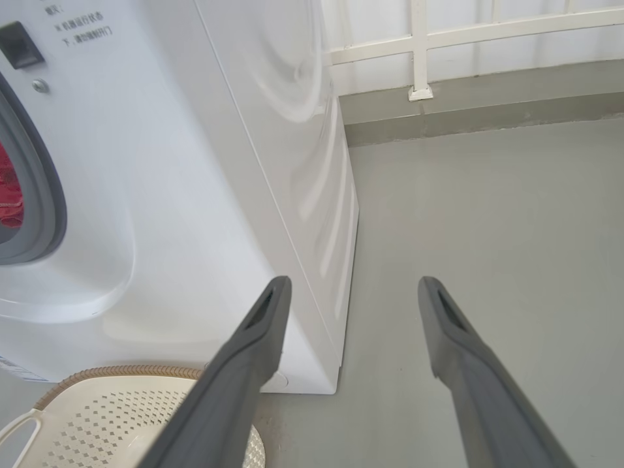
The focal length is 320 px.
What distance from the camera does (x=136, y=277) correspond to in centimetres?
30.2

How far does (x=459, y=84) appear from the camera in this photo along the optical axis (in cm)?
95.5

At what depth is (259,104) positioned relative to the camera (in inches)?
10.23

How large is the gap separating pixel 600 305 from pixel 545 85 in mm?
698

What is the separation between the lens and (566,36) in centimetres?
85.1

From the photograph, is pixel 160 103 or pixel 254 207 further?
pixel 254 207

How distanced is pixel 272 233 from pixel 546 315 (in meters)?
0.45

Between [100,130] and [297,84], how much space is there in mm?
215

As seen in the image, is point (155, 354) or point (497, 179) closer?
point (155, 354)

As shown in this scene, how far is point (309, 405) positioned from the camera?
18.10 inches

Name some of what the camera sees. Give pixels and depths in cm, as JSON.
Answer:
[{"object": "basket", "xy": [97, 423], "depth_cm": 47.1}]

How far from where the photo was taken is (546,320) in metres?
0.45

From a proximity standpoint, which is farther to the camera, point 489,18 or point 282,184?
point 489,18

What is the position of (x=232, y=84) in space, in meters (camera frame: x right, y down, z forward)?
(-0.054, -0.101, 0.221)

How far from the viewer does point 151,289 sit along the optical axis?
1.027ft

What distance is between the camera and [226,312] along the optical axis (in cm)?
32.3

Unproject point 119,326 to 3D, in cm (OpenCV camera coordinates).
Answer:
(-21.8, 10.6, 38.2)

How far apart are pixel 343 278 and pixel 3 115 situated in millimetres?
425
